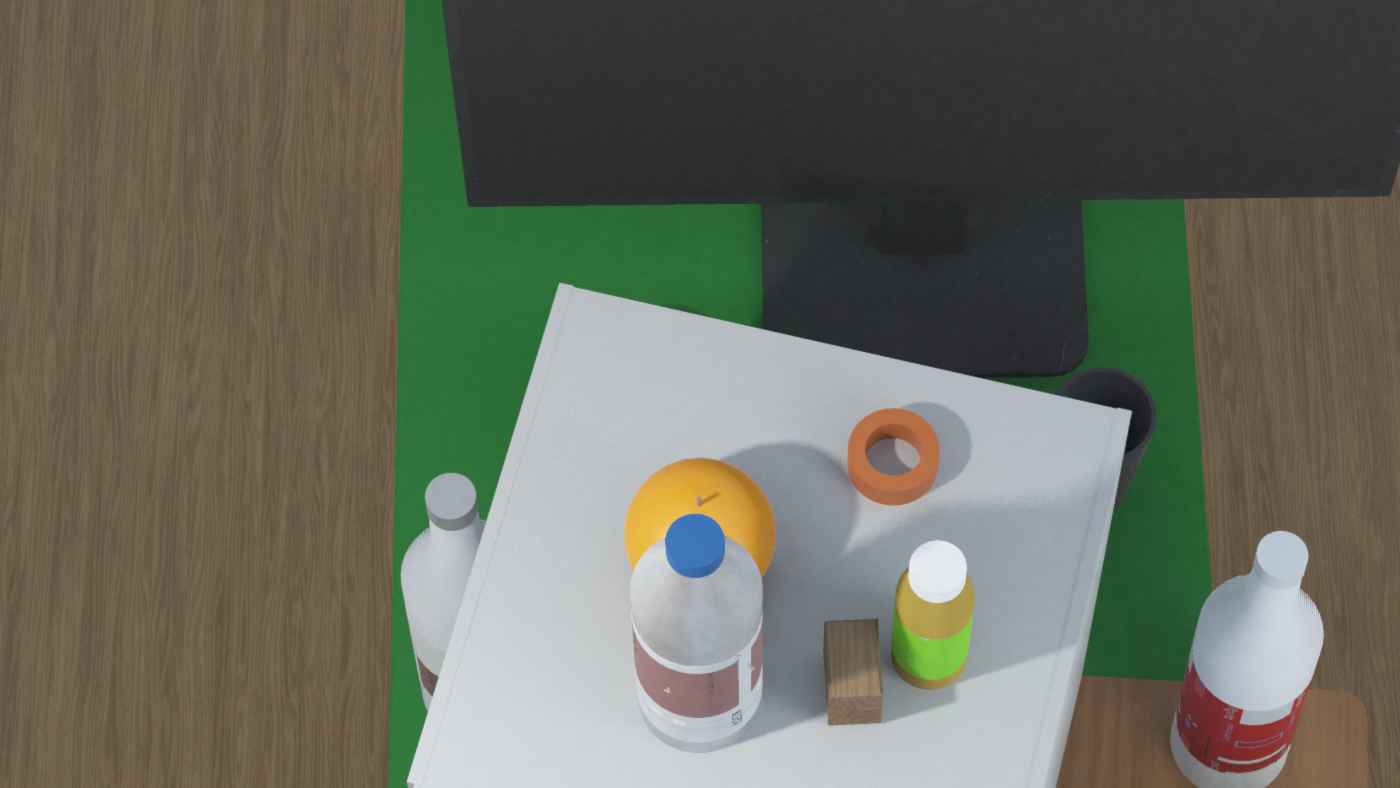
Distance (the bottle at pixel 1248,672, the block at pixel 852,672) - 0.37 metres
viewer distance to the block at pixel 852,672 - 2.23 metres
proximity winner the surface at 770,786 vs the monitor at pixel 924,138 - The surface at 770,786
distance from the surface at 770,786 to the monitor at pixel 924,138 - 0.58 metres
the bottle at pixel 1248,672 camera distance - 2.50 metres
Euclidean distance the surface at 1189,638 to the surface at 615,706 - 0.58 metres
